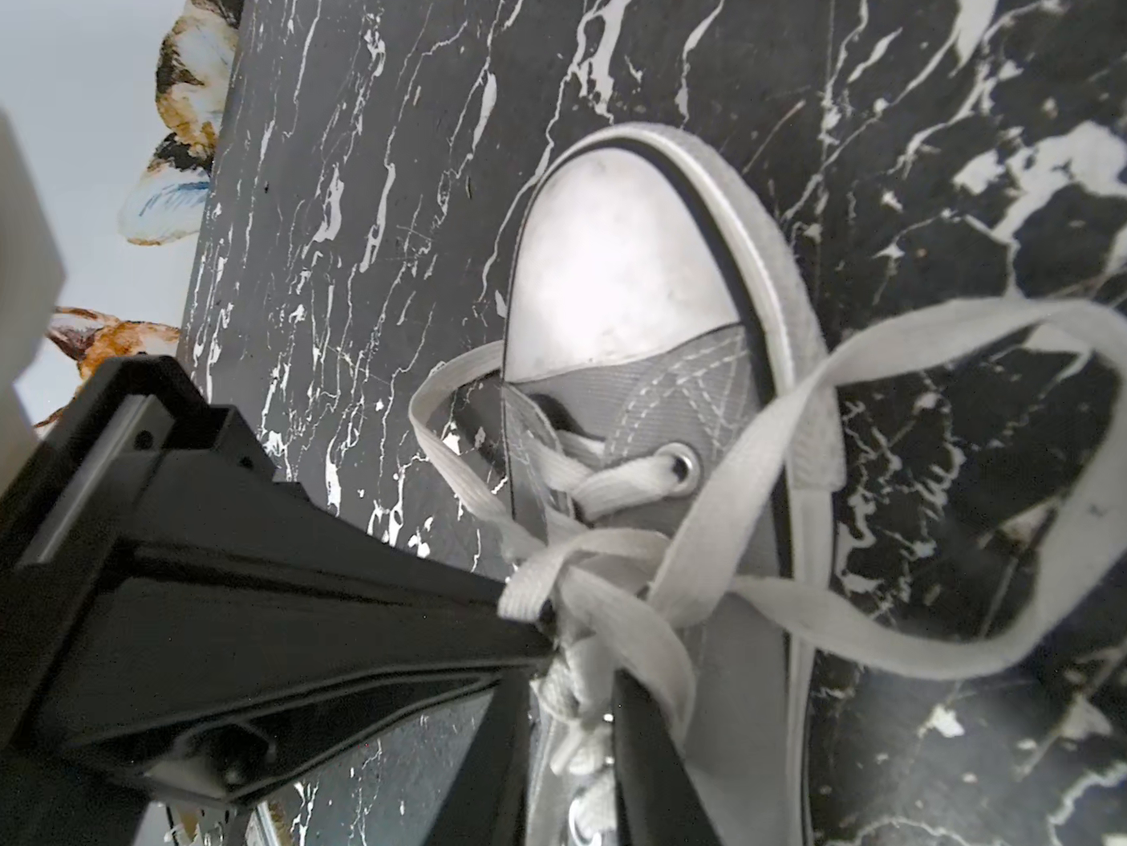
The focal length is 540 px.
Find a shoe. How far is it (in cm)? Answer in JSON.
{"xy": [667, 371], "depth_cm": 10.7}
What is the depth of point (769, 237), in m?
0.11
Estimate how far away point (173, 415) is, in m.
0.13
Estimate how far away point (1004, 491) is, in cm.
10.6
